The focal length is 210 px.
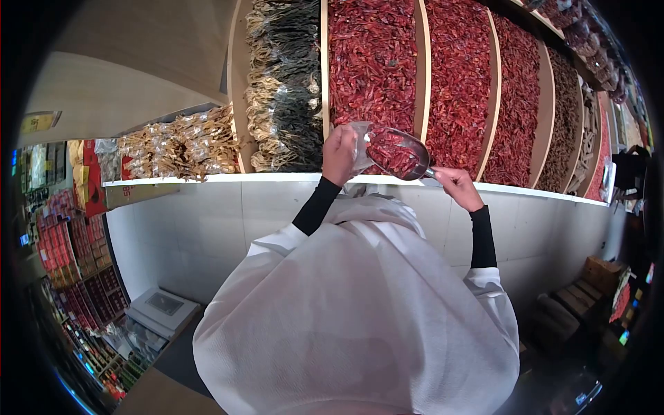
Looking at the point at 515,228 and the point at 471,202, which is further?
the point at 515,228

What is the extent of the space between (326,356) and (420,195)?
1.509m

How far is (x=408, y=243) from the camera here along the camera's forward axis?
0.395m

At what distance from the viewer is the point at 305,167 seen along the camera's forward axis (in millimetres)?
684

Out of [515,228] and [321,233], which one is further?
[515,228]

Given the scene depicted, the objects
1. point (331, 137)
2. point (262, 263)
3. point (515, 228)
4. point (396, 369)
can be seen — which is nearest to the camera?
point (396, 369)

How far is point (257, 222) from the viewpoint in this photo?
1689 mm

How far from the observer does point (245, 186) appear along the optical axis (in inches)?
60.45

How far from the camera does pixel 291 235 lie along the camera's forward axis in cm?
40.6

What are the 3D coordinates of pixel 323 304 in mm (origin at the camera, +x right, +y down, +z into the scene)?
(-16, 113, 229)

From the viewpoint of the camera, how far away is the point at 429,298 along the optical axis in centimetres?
25.0

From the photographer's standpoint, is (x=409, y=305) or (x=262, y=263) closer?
(x=409, y=305)

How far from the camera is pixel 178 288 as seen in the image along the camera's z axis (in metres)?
1.815

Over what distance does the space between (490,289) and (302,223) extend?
424 mm

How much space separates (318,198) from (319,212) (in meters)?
0.027

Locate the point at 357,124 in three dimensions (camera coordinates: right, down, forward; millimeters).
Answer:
(43, -172, 420)

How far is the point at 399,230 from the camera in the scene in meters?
0.419

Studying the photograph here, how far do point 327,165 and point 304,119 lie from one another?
0.894 feet

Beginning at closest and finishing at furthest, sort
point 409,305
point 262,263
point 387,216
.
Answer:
point 409,305 → point 262,263 → point 387,216

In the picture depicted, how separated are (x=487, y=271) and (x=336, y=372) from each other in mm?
388

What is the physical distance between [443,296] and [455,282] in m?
0.052

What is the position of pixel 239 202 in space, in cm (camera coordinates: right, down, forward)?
(-77.5, -3.7, 156.6)

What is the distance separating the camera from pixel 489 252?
37.8 cm
